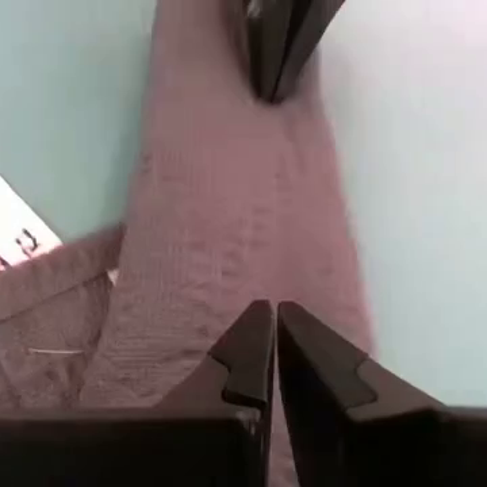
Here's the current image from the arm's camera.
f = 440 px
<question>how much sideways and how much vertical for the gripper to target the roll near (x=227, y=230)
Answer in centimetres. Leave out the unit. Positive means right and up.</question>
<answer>-1.2, +0.2</answer>
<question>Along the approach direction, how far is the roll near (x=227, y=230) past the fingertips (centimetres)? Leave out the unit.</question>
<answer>6.4</answer>
